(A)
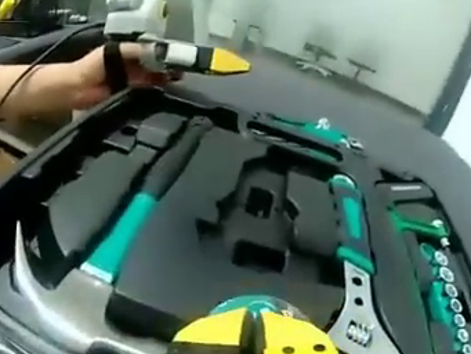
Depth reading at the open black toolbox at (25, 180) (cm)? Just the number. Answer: 15.6
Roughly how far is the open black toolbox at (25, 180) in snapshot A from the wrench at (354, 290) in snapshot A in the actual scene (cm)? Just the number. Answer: 21.8
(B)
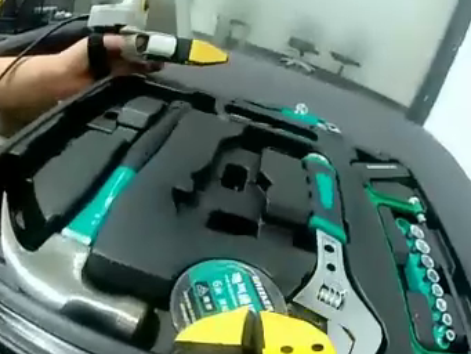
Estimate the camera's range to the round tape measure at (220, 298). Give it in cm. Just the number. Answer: 12.5
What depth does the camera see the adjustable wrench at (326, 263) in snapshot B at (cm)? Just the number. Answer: 16.3
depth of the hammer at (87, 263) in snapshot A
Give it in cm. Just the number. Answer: 13.1
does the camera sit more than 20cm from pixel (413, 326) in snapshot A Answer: no
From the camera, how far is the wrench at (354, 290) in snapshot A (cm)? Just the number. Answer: 15.4
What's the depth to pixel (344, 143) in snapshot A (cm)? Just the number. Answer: 35.5
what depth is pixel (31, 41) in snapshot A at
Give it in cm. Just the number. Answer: 49.4
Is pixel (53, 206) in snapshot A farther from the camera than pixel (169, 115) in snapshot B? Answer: no
